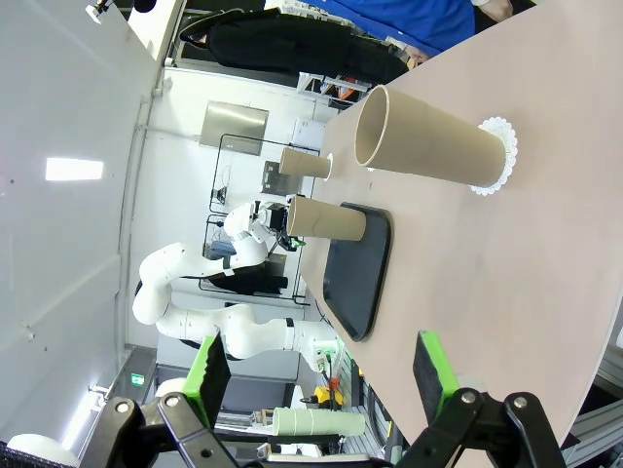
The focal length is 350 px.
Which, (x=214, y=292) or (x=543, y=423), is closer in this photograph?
(x=543, y=423)

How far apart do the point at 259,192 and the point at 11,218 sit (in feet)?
11.133

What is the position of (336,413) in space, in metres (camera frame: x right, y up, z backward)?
(0.053, -0.478, -0.907)

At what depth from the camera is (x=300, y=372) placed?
4723mm

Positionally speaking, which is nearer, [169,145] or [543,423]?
[543,423]

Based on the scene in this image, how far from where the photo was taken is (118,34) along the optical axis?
277.6 cm

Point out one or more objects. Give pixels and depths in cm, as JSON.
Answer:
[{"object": "cup", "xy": [428, 146], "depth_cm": 32.5}]

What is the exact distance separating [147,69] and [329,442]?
4.898 metres

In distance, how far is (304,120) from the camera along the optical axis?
4.899m

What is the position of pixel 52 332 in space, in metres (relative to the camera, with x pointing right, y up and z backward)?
(-2.297, -0.784, -2.382)

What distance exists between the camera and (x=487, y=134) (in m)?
0.354

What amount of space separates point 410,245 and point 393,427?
0.419 m

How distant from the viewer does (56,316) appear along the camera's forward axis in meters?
2.495

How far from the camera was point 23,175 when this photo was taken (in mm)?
1789

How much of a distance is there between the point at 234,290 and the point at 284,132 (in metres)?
2.312

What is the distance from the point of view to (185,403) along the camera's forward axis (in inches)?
3.84

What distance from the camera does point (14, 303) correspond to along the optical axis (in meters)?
1.776
